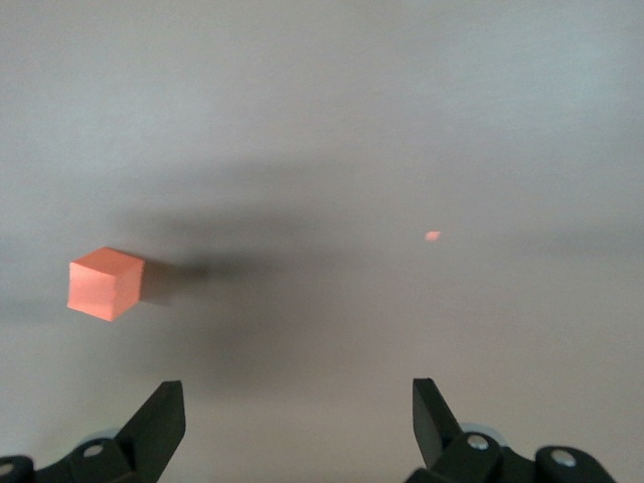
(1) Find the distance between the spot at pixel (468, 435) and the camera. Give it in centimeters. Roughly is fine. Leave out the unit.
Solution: 11
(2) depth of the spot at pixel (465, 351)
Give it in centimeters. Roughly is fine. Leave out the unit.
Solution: 49
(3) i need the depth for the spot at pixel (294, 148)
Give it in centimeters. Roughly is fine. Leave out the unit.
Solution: 45
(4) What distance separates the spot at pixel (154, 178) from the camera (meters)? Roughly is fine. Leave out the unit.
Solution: 0.49
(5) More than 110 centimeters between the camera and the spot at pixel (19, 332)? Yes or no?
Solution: No
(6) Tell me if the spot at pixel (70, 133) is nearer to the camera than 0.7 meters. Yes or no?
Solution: Yes
